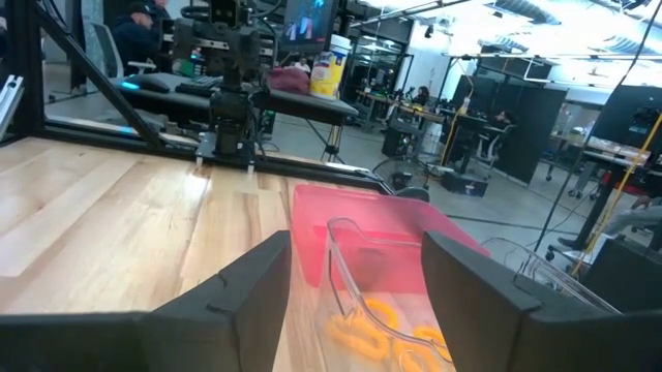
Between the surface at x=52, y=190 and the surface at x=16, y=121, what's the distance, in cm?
25.5 centimeters

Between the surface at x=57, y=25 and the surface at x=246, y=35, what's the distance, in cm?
34.2 centimeters

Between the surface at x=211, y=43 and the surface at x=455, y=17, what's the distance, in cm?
566.5 centimeters

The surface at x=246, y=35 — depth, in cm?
52.1 centimeters

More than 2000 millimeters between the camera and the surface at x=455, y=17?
yes

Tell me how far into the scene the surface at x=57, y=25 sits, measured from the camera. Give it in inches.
22.4 inches

